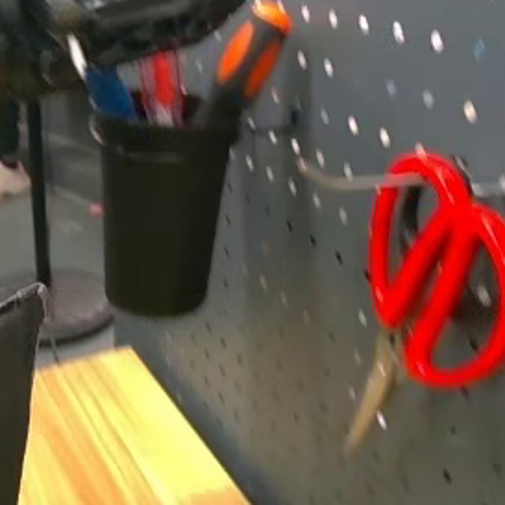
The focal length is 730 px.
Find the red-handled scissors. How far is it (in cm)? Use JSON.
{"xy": [463, 226], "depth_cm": 26.9}
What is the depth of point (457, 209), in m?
0.272
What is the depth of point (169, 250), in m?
0.391
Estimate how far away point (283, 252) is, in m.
0.426
